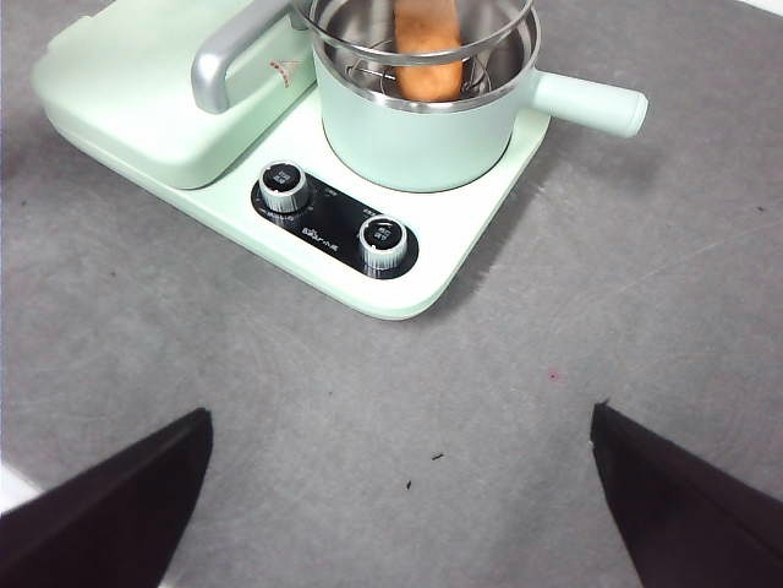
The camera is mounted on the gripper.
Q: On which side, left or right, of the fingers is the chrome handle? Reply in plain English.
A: Looks like left.
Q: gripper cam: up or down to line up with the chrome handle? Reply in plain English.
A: Up, in its own frame.
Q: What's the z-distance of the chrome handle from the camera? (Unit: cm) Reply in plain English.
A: Depth: 37.4 cm.
